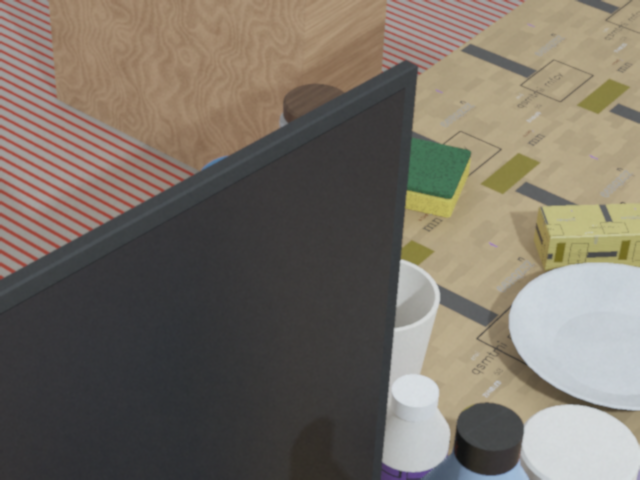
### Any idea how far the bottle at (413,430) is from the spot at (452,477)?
Roughly 28.3 centimetres

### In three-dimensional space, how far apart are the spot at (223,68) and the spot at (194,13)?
Roughly 10.0 centimetres

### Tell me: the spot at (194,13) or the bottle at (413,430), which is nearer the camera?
The bottle at (413,430)

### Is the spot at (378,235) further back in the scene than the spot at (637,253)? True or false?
False

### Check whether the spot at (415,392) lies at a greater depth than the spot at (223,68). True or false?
False

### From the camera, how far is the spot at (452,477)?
Roughly 66.0 centimetres

